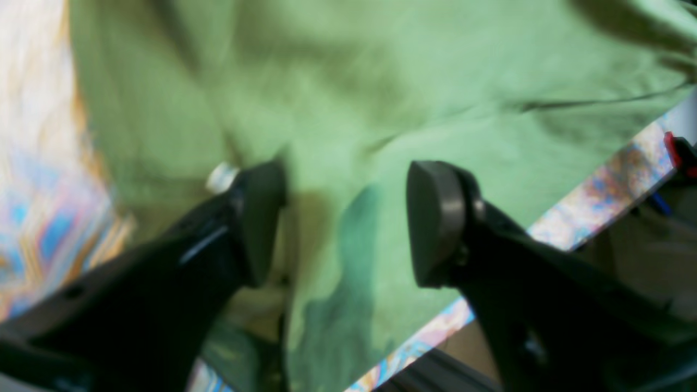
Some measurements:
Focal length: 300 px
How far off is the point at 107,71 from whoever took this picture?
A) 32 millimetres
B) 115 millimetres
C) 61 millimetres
B
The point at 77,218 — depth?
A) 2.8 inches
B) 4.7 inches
B
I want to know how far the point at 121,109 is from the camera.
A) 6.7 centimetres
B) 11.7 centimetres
B
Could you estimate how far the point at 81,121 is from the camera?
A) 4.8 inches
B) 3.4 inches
A
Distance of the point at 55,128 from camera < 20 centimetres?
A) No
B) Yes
B
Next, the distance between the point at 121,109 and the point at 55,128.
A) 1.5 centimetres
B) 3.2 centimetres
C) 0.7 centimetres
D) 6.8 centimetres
B
